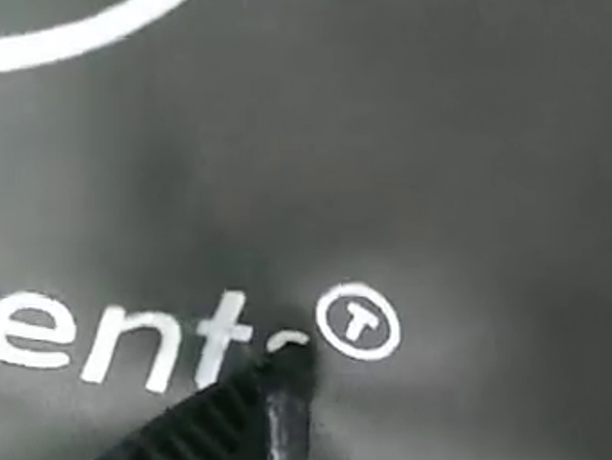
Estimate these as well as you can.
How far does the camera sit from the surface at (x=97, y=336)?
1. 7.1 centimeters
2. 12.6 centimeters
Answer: 2
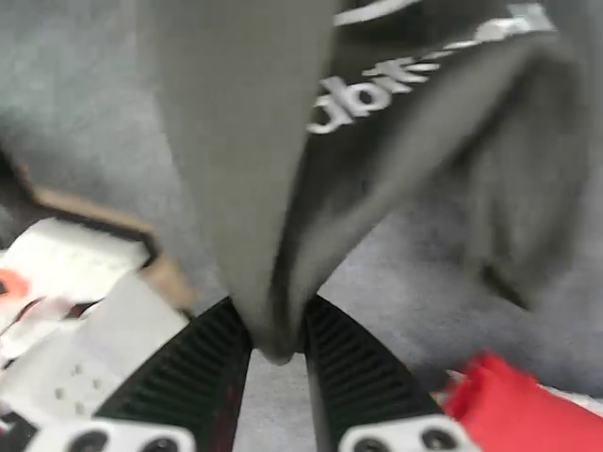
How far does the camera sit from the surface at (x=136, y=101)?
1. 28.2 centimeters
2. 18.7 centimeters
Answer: 2
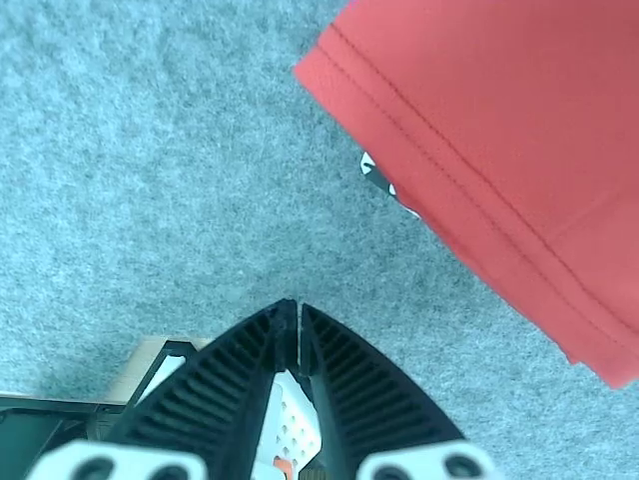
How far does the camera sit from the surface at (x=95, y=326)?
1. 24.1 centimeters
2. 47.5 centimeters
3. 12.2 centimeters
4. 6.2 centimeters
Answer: 1
